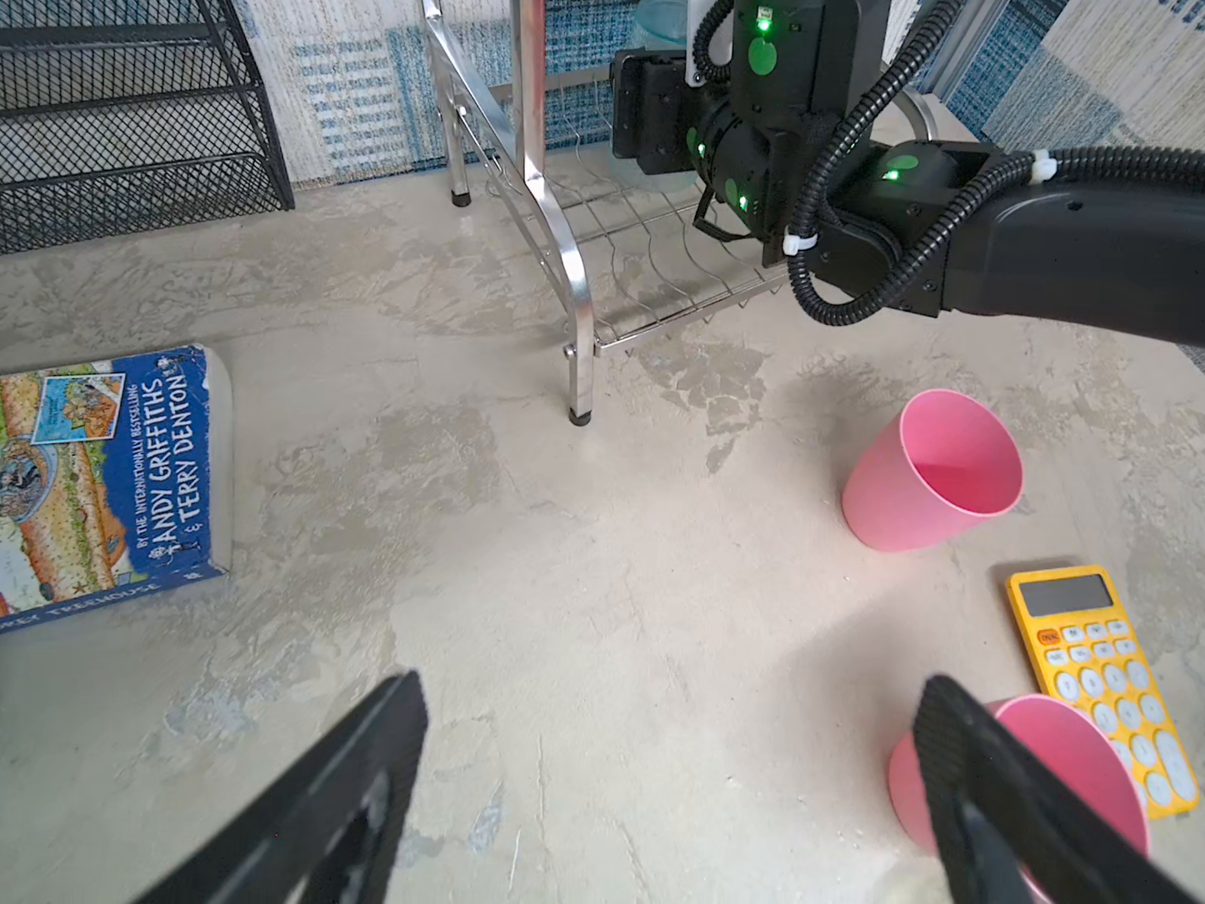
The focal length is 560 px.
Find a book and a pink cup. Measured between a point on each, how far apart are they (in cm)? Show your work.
Book: pixel (67, 468), depth ≈ 30.8 cm
Pink cup: pixel (934, 499), depth ≈ 31.7 cm
Offset in the image plane ≈ 48.3 cm
Depth offset = 31.7 - 30.8 = 0.9 cm
Distance = √(offset in the image plane² + depth offset²) = √(48.3² + 0.9²) = 48.3 cm
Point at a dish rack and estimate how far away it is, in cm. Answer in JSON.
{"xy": [640, 277], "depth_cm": 49.2}
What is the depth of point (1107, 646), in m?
0.384
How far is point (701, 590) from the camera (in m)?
0.367
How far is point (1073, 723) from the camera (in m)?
0.271
